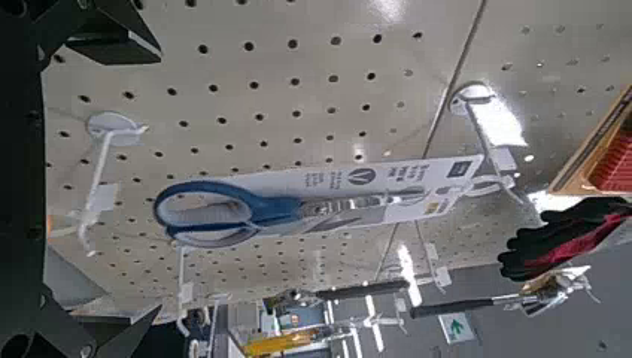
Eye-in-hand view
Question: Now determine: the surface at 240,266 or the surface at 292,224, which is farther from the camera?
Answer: surface at 240,266

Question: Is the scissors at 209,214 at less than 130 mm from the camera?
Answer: No

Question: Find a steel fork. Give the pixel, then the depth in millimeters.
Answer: Not found

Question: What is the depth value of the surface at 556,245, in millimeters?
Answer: 360

